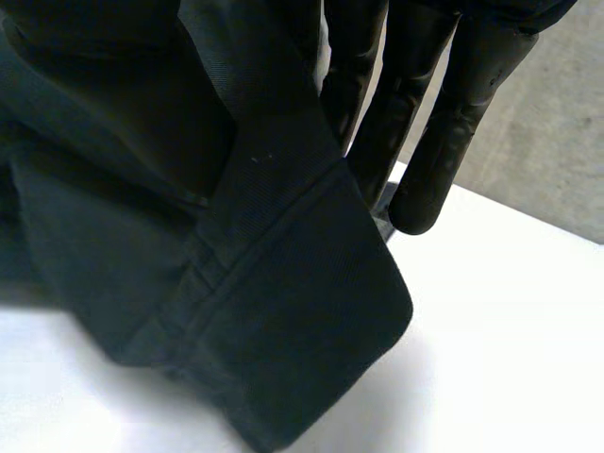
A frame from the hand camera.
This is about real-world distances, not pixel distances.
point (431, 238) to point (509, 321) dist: 13cm
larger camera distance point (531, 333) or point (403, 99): point (531, 333)
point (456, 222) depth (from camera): 46cm
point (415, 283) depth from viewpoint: 31cm
